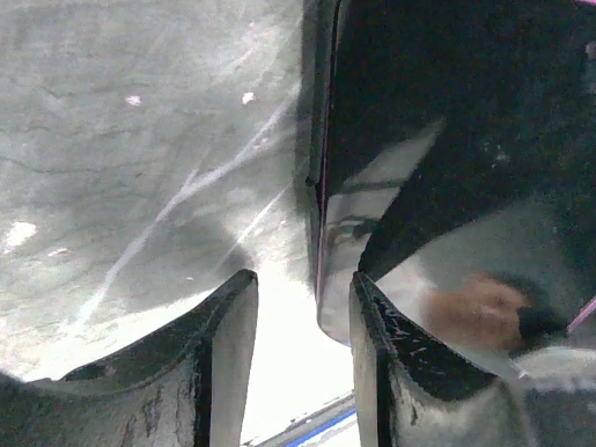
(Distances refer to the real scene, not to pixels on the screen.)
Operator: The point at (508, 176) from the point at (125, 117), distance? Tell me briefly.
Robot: ~7.9 cm
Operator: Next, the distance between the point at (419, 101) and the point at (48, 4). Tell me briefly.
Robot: Best guess: 6.5 cm.
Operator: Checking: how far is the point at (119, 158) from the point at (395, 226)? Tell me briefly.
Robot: Just about 7.0 cm.
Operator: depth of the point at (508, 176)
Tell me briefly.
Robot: Roughly 10.7 cm.
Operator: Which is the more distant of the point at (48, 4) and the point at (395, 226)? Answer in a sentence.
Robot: It's the point at (395, 226).
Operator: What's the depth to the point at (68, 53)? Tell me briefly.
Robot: About 7.4 cm.
